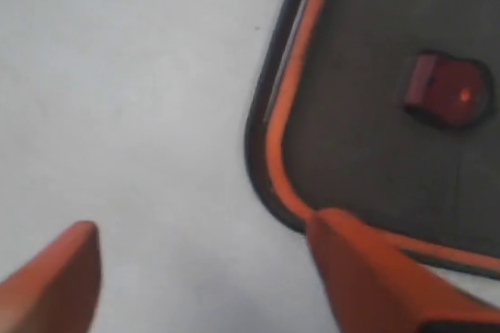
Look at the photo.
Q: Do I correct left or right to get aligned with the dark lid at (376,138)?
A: right
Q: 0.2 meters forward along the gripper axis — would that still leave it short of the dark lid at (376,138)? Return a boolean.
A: false
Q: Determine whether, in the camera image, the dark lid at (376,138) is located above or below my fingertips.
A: above
